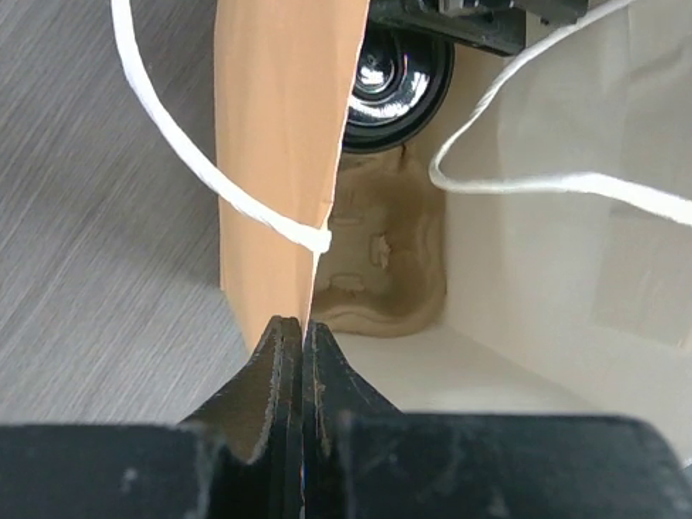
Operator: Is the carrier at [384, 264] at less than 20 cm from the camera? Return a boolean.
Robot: False
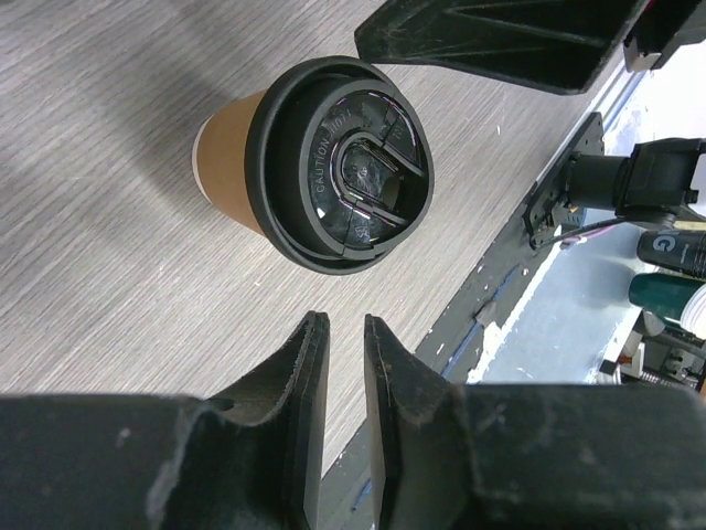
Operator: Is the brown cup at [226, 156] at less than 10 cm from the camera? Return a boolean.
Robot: False
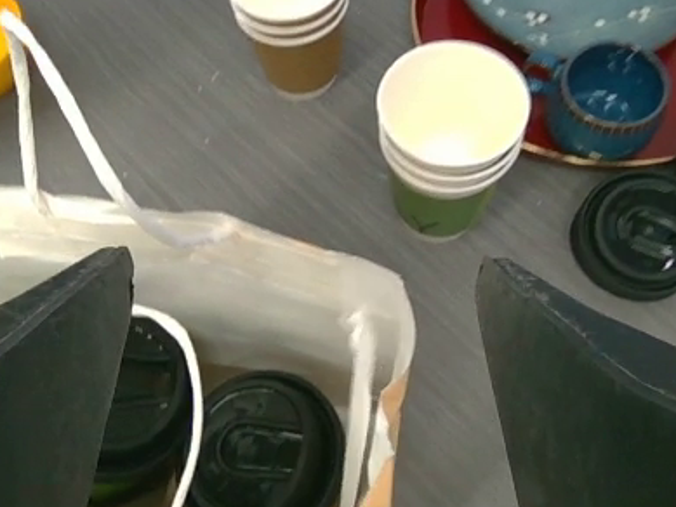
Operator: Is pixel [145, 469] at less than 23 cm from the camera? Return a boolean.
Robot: False
